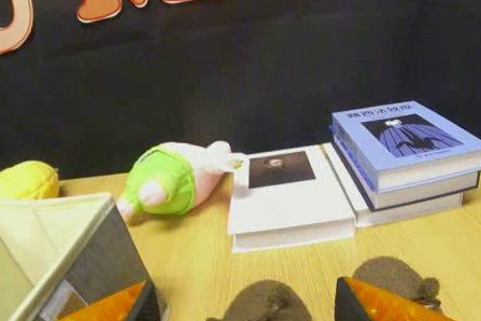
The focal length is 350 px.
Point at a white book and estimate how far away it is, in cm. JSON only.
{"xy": [289, 207], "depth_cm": 43.8}
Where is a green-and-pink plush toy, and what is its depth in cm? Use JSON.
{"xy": [179, 169], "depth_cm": 48.6}
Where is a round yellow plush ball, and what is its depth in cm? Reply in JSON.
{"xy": [26, 182], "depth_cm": 57.6}
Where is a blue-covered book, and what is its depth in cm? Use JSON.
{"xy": [409, 148], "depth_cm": 40.1}
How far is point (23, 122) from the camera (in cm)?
81.0
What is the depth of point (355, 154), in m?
0.466
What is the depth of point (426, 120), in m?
0.475
